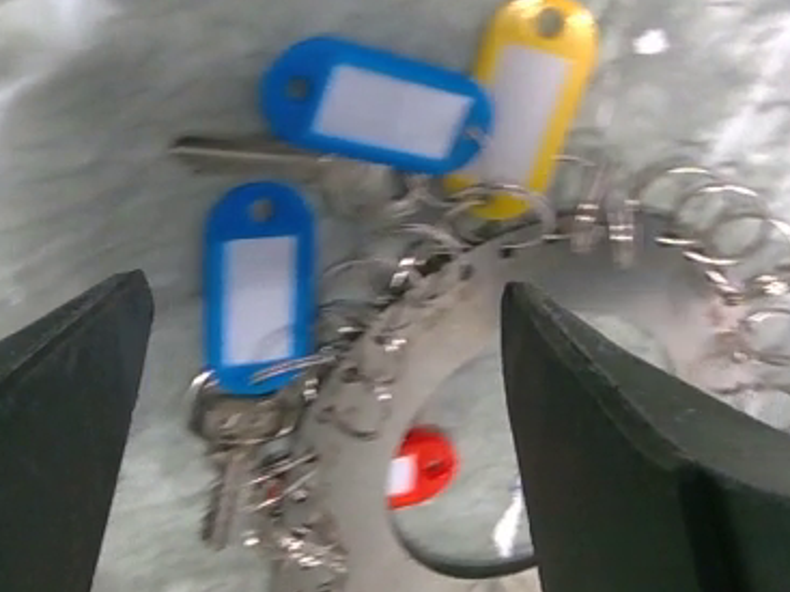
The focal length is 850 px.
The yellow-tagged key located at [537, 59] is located sixty-seven millimetres from the end effector's fingertips.
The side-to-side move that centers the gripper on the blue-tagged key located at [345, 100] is four millimetres right.
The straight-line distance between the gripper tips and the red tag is eighty-five millimetres.
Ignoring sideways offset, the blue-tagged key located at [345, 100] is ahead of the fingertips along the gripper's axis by thirty-six millimetres.
